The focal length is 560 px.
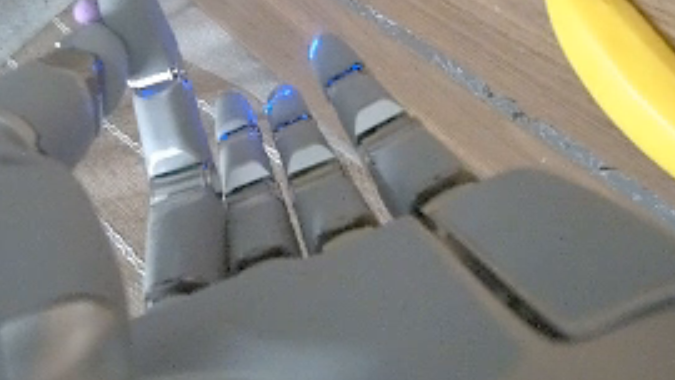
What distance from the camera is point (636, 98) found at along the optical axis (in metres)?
0.26

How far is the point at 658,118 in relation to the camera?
259 millimetres

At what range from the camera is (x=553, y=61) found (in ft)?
1.05

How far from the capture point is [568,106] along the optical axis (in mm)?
337

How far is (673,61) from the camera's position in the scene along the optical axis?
0.26 meters

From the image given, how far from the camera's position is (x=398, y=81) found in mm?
472

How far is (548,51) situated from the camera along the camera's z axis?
31.9 cm

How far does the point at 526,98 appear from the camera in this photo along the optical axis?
360 millimetres
